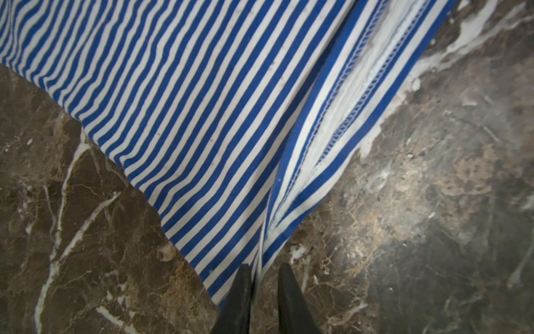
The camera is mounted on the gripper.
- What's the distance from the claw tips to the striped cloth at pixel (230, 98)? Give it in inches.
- 3.8 in, roughly.
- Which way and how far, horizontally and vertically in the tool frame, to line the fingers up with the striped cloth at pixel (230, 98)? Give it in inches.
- Shift 0.8 in left and 2.8 in up.
